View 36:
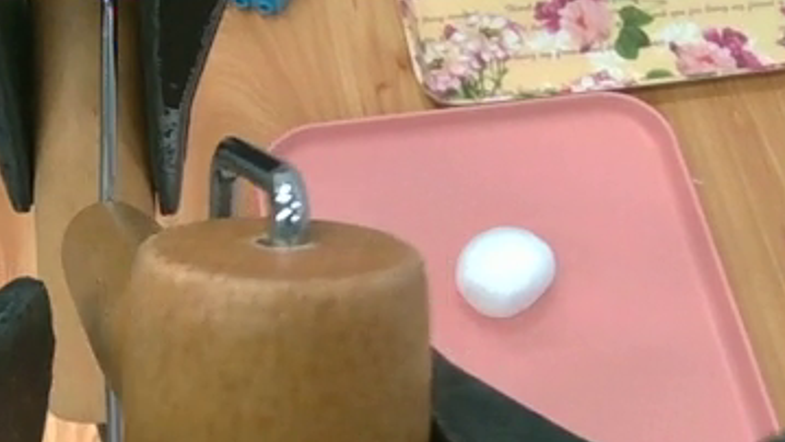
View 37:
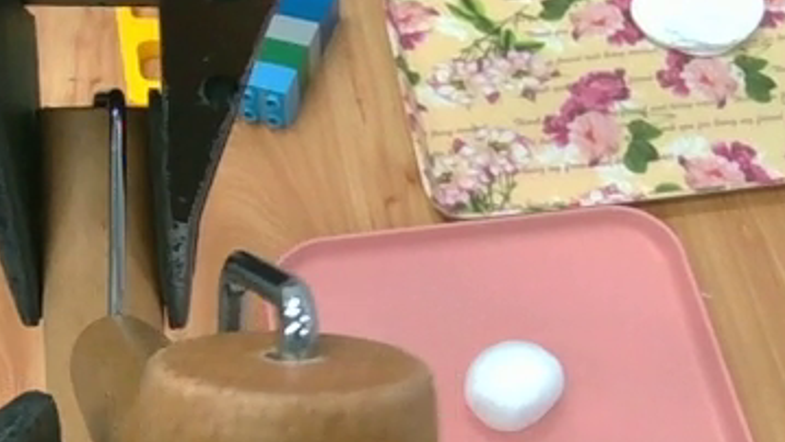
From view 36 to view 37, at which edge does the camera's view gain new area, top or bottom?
Top
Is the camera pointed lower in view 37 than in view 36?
No
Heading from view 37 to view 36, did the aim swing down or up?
Down
